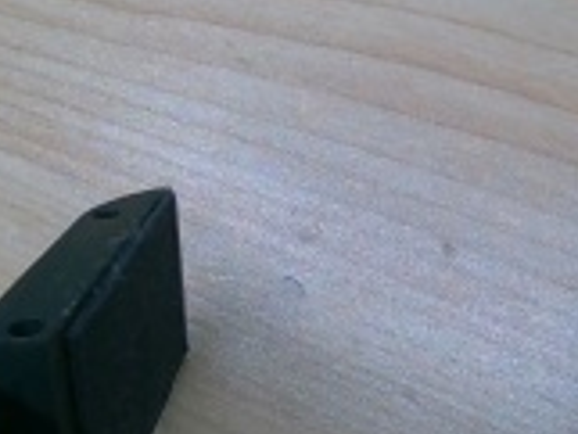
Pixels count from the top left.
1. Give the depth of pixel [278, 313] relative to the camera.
15.0 cm
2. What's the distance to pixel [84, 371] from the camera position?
7.7 cm
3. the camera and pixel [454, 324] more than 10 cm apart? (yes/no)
Yes
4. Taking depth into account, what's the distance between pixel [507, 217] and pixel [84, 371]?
10.2 cm
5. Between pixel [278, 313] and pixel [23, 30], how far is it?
9.3 cm
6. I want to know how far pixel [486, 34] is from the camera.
17.8 cm
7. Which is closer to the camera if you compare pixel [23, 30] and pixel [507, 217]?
Pixel [507, 217]
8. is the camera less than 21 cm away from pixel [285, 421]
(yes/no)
Yes
